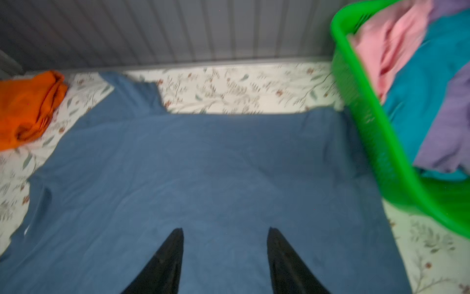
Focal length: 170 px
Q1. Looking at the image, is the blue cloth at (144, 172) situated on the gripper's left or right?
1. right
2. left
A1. 2.

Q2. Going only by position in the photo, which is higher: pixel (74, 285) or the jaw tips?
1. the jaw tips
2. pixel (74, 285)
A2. 1.

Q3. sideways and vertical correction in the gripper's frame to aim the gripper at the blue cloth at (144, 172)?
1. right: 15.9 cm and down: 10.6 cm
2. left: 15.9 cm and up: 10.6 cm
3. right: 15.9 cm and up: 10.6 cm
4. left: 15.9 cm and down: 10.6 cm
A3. 4.

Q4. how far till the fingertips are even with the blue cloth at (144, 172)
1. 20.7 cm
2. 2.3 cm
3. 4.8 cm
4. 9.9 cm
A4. 1.

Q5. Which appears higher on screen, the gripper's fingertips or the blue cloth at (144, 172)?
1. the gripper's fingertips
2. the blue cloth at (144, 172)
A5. 2.

